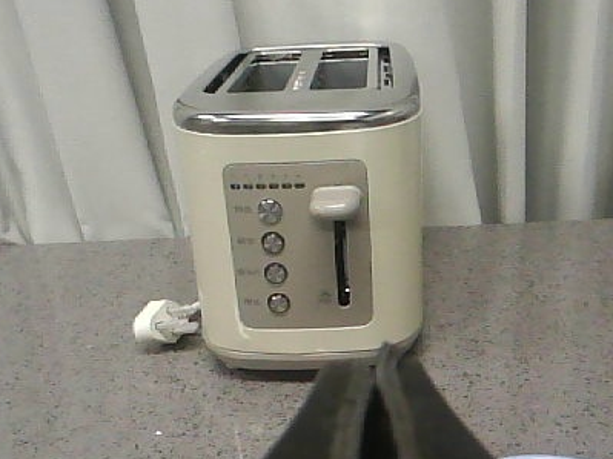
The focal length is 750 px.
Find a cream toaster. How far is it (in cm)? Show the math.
Location: (298, 135)
Edge pixels: (187, 212), (421, 200)
Span in pixels = √((421 − 187)² + (212 − 200)²) = 234 px
True span ≈ 14.2 cm
Depth = focal length × true span ÷ span in pixels = 750 × 14.2 ÷ 234 = 45.5 cm
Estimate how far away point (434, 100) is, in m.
0.679
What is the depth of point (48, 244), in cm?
72.2
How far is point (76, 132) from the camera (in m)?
0.684
